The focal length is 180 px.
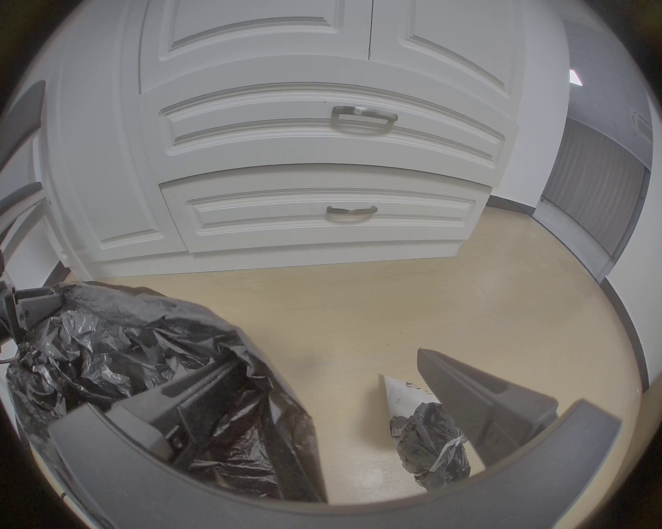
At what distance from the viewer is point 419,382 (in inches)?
10.58

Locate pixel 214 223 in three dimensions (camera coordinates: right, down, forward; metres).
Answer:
(-0.252, -0.091, 0.341)

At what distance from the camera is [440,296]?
41.8 centimetres

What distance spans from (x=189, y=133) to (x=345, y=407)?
20.56 inches

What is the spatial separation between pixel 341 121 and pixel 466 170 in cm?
29.7

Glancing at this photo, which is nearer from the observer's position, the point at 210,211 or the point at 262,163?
the point at 262,163

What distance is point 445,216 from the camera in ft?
1.344

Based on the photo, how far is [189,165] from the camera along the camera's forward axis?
242 mm

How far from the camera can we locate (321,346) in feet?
1.049

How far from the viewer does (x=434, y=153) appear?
0.940 feet

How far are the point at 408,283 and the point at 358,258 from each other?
0.492ft

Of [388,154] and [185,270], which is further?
[185,270]

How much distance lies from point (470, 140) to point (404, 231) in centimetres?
26.1

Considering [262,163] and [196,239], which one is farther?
[196,239]

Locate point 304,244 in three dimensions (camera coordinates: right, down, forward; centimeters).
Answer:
(-6.2, -4.9, 42.4)

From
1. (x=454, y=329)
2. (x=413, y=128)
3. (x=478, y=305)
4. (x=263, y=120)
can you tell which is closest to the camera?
(x=263, y=120)

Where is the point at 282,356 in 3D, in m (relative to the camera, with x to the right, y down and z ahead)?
(-0.087, 0.168, 0.301)

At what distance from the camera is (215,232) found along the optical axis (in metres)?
0.356

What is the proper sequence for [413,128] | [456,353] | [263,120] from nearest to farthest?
1. [263,120]
2. [413,128]
3. [456,353]

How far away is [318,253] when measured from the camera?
454mm

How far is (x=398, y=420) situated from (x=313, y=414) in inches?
5.13

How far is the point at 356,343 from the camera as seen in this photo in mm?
327

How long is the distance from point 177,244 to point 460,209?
72.8 cm
